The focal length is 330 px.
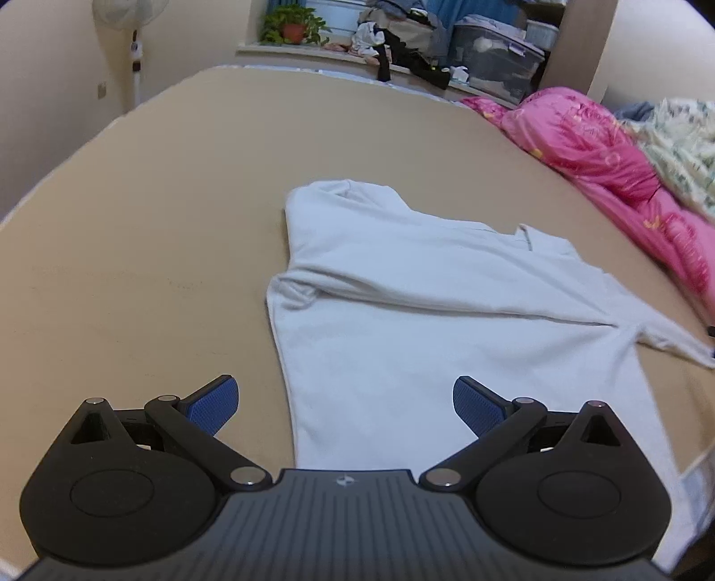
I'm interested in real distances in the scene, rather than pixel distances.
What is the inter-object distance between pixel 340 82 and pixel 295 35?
1.107m

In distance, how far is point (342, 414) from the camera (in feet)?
0.711

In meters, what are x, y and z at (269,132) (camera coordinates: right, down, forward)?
(-0.154, -0.311, 0.571)

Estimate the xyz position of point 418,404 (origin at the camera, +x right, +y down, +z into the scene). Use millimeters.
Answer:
(50, 81, 234)

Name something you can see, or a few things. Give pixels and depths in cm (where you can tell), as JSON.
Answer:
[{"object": "pale floral blanket", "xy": [683, 143]}, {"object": "white long-sleeved shirt", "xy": [425, 322], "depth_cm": 29.6}, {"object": "lidded storage bin", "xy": [500, 62], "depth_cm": 159.6}]

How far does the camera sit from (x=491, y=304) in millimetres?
319

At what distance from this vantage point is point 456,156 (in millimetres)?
696

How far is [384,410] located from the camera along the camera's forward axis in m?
0.226

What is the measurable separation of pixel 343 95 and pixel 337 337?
0.918 meters

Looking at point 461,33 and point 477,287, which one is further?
point 461,33

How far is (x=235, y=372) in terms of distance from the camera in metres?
0.229

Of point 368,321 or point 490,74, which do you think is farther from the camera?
point 490,74

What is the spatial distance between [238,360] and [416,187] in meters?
0.404

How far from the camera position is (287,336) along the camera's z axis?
0.823 ft

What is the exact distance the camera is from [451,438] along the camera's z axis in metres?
0.218

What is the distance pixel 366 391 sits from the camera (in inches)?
9.23

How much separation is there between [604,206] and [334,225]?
971 mm

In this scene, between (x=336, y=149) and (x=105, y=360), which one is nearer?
(x=105, y=360)
